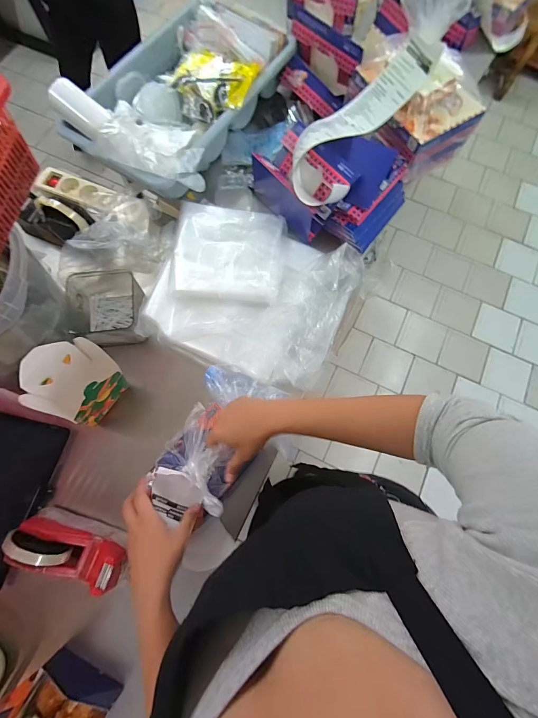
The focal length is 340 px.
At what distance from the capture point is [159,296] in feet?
2.06

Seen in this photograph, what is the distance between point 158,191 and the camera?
686 millimetres

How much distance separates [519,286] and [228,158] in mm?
1621

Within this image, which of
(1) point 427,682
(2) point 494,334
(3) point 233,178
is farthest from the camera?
(2) point 494,334

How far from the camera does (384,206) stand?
70.8cm

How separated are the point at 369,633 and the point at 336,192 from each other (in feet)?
2.15

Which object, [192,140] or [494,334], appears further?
[494,334]

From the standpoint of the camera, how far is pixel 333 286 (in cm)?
58.2

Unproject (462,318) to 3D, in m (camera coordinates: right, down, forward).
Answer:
(0.948, -0.201, 1.652)

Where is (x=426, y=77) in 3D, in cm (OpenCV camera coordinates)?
(30.0, -53.6, 64.2)

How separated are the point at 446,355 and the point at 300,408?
1.41 m

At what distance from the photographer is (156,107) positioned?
0.74m

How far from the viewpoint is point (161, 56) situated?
79.9 cm

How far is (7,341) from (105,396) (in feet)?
0.50

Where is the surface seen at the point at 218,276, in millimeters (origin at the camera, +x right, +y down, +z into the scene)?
(-98, -159, 650)

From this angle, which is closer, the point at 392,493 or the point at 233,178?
the point at 392,493

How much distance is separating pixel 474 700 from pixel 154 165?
0.76 metres

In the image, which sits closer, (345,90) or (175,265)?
(175,265)

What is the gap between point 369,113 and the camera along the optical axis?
2.200 feet

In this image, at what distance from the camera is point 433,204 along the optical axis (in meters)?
1.88

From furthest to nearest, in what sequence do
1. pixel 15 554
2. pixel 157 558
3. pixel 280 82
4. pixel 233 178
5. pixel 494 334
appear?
1. pixel 494 334
2. pixel 280 82
3. pixel 233 178
4. pixel 15 554
5. pixel 157 558

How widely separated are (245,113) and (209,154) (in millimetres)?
169

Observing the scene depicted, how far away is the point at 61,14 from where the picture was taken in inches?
65.83
